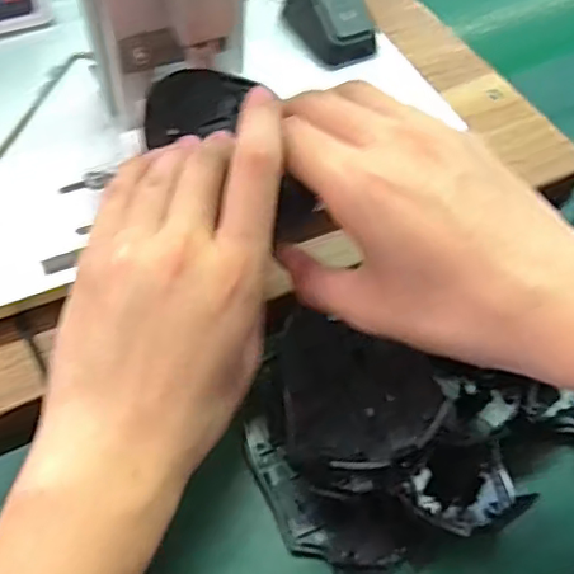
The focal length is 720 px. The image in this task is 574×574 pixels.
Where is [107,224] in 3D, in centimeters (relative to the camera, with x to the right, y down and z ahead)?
(-7.1, -2.5, 28.1)

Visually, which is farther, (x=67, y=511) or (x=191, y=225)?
(x=191, y=225)

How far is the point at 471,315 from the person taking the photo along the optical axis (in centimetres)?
26.3

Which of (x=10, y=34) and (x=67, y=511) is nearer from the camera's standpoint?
(x=67, y=511)

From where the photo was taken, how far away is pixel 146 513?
0.835 ft

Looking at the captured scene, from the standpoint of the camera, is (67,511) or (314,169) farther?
(314,169)

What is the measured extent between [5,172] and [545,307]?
288 millimetres

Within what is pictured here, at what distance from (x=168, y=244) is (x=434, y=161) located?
0.101m

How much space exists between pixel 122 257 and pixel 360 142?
0.098 m

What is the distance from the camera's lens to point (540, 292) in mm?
255

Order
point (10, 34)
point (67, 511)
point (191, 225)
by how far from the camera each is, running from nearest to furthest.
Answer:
point (67, 511) < point (191, 225) < point (10, 34)

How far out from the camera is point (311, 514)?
0.338 meters

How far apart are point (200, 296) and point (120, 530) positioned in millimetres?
87

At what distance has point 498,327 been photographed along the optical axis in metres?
0.261

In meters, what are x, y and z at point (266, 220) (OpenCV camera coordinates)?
(-0.008, -0.025, 0.270)

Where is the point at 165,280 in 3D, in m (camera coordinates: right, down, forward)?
(-0.044, -0.003, 0.260)

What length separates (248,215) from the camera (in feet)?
0.874

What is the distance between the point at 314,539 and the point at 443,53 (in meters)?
0.335

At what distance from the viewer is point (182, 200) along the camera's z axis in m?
0.279

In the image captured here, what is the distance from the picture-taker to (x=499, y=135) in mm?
453

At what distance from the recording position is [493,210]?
0.867 feet

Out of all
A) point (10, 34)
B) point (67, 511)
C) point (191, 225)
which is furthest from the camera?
point (10, 34)

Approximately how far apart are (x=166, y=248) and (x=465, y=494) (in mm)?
181
